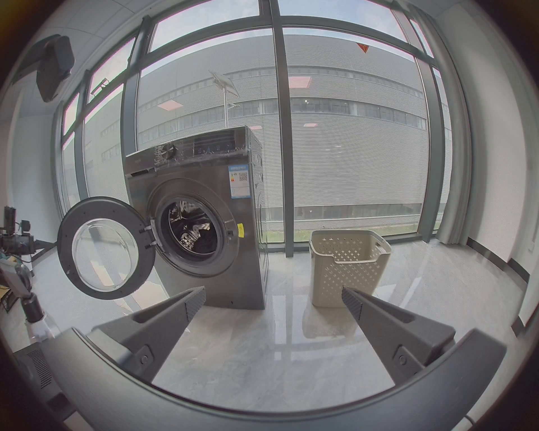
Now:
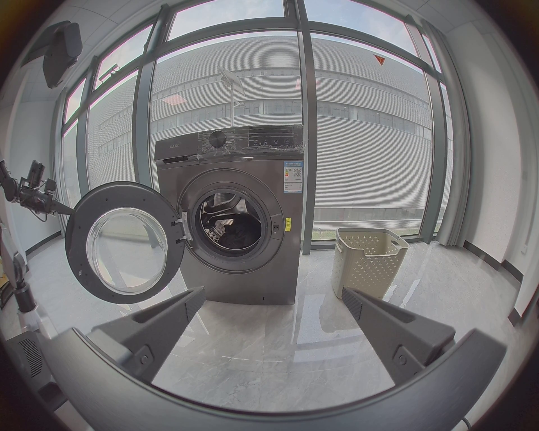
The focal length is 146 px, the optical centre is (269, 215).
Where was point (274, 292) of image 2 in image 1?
[241, 297]
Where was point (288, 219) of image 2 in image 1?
[240, 225]
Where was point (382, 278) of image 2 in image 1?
[361, 286]
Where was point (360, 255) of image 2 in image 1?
[330, 262]
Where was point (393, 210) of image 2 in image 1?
[385, 207]
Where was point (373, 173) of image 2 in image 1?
[360, 168]
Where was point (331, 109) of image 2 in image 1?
[307, 103]
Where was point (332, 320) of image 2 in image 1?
[302, 329]
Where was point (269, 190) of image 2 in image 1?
[218, 197]
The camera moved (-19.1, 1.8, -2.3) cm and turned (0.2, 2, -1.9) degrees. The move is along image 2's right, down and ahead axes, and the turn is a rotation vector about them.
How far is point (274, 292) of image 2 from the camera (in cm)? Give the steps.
Same point in image 1: (241, 297)
Lens distortion: too large to triangulate
Depth ≈ 65.2 cm
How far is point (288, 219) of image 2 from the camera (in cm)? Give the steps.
Same point in image 1: (240, 225)
Lens distortion: small
Without the rotation = (240, 225) rotated by (-0.2, -2, 1.9) degrees = (234, 225)
Parallax in x = 234 − 288 = -54 px
Pixels from centre = 234 − 269 = -35 px
Depth = (focal length × move right − pixels from centre × move ahead) ÷ parallax = (146 × (-19.1) − (-35) × (-2.3)) ÷ (-54) = (-2788.6 − 80.5) ÷ (-54) = -2869.1 ÷ (-54) = 53.1 cm
